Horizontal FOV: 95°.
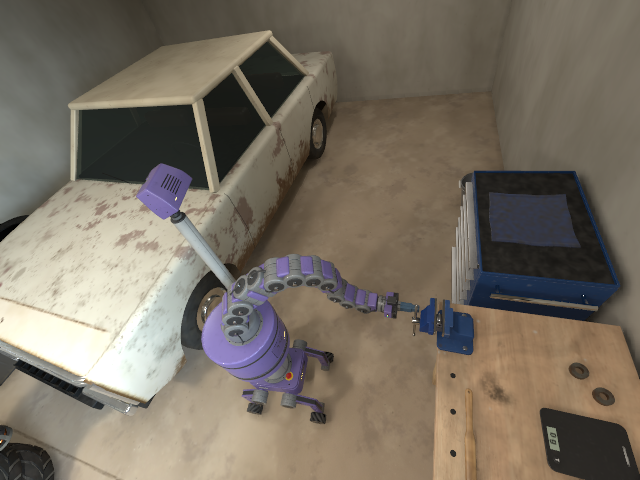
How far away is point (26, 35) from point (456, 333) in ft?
15.732

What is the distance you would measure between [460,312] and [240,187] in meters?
1.688

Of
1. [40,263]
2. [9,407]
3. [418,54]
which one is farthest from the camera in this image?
[418,54]

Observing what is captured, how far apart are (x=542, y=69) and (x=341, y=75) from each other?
2772 millimetres

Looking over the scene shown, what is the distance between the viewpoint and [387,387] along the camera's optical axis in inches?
74.46

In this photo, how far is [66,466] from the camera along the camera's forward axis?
6.477 ft

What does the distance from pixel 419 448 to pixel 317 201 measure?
2.293 metres

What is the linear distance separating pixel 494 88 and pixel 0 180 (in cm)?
565.9

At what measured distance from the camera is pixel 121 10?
3976 millimetres

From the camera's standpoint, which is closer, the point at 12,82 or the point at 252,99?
the point at 252,99

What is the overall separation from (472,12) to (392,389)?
4.069m

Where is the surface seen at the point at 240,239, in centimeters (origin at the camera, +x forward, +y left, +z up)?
(227.2, 61.5, 0.4)

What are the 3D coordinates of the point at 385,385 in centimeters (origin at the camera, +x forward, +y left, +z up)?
(190.1, -42.4, -94.2)

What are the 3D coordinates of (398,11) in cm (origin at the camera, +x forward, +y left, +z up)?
(353.6, -94.6, 275.2)

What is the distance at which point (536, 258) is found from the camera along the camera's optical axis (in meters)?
1.224

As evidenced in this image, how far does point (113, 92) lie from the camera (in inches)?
93.81

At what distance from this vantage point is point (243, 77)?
2345 millimetres

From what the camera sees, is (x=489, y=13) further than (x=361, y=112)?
No

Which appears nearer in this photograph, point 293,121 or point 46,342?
point 46,342

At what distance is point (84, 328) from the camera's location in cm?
160.8

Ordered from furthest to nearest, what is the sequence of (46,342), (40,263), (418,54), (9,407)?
1. (418,54)
2. (9,407)
3. (40,263)
4. (46,342)

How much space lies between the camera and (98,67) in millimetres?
3760

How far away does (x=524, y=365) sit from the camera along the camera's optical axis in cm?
105.5
